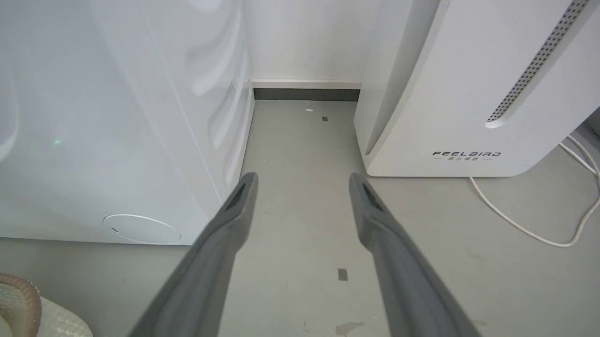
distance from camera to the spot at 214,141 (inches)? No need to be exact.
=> 15 in
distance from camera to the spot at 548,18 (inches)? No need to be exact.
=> 11 in
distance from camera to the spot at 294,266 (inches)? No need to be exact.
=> 16 in
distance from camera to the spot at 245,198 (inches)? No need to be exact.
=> 4 in
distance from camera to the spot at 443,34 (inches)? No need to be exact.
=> 11 in
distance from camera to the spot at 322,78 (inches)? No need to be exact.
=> 28 in
